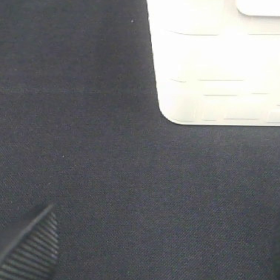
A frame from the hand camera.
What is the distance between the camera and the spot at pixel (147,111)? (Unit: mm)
427
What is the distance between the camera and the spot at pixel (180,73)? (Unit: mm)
344
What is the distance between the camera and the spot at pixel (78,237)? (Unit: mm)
343
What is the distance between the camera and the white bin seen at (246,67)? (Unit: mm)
330
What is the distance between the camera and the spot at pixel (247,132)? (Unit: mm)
402
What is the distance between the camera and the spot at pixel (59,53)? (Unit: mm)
494
